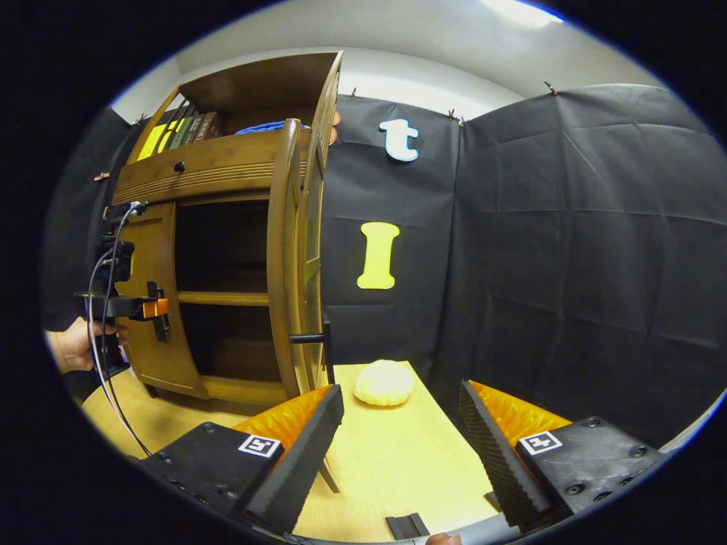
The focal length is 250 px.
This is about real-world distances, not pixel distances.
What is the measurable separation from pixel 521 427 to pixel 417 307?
3.620 ft

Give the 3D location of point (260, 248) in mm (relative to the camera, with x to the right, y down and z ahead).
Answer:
(-335, -87, 732)

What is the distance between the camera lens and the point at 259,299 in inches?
17.23

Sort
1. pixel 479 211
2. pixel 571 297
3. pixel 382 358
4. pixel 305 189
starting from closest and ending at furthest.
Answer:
pixel 305 189, pixel 571 297, pixel 479 211, pixel 382 358

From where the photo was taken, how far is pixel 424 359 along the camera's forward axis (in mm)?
1189

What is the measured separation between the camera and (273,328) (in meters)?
0.16

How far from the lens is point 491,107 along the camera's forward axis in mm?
1072

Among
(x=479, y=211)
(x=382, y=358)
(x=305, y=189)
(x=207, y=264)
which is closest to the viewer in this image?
(x=305, y=189)

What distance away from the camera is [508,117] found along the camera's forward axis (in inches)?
27.68

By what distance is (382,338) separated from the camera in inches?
45.05

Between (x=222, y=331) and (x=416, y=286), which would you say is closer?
(x=222, y=331)

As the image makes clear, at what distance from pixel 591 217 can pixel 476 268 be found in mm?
558

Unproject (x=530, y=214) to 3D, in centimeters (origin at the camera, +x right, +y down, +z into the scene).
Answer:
(57.5, -23.9, 68.2)

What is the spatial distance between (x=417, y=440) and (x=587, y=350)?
1.871 ft

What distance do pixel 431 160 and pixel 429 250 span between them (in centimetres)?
51.7

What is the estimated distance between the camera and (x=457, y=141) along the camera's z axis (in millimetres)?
1058

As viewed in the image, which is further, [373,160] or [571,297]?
[373,160]

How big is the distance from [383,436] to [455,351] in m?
0.70

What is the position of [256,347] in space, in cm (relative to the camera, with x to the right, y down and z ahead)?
(-38.7, 29.3, 76.3)

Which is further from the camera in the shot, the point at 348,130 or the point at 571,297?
the point at 348,130

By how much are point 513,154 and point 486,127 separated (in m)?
0.28

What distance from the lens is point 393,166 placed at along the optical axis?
102.4 cm

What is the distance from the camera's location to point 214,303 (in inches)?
16.57
